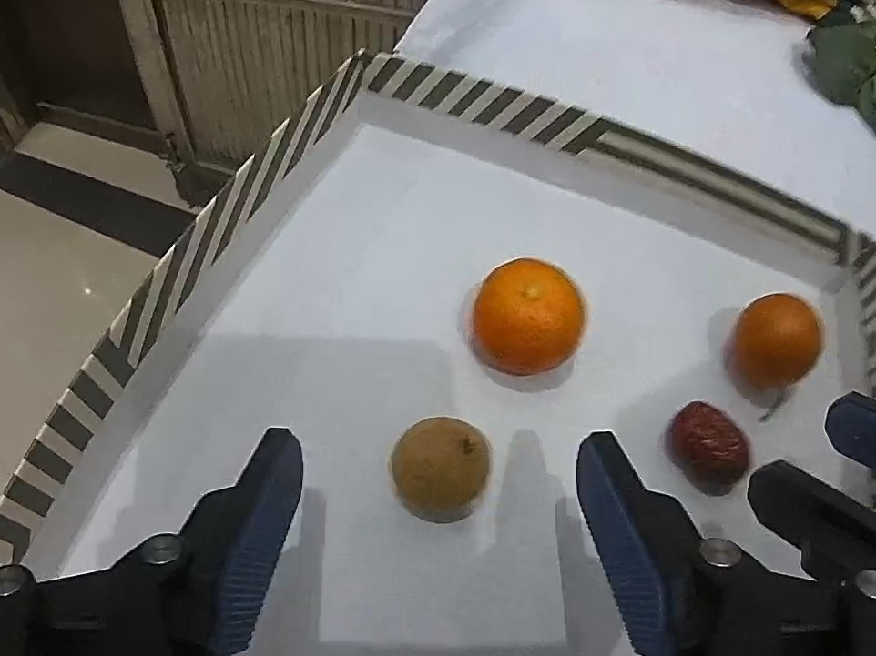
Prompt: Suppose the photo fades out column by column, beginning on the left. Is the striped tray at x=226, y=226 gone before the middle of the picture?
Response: yes

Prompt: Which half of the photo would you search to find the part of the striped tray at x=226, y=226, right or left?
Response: left

